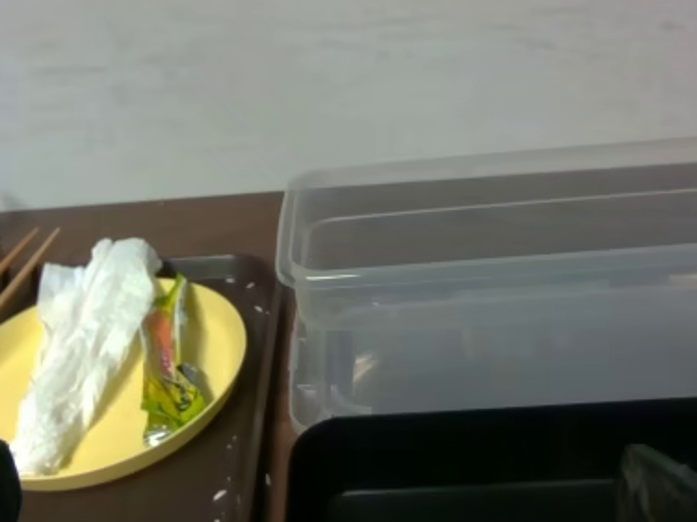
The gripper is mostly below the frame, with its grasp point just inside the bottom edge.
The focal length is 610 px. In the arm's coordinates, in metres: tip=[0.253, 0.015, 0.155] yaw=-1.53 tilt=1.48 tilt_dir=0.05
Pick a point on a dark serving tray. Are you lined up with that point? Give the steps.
Dark serving tray: at (450, 504)
Going straight down, the gripper lands: below the picture
Offset right in the picture: about 0.043 m
Offset up in the picture: about 0.125 m
Picture right, in the arm's axes = (cos(yaw), sin(yaw)) = (cos(-1.53), sin(-1.53)) = (0.041, -0.999)
Picture up, in the arm's axes = (-sin(yaw), cos(yaw)) = (0.999, 0.041)
Move = offset right * picture right + offset up * picture up = 0.043 * (0.041, -0.999) + 0.125 * (0.999, 0.041) = (0.127, -0.038) m
Target = tip + move = (0.253, 0.015) + (0.127, -0.038) = (0.380, -0.023) m
Distance to move = sqrt(0.127^2 + (-0.038)^2) = 0.133 m
Lined up (within 0.02 m)? 0.133 >= 0.02, so no
